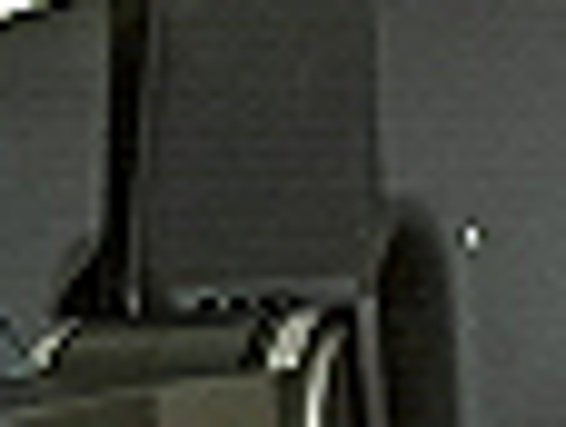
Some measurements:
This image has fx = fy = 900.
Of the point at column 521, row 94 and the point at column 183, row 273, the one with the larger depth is the point at column 183, row 273.
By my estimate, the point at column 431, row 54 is 490 mm from the camera.
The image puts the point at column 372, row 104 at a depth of 540 mm.
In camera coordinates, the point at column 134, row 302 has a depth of 589 mm.
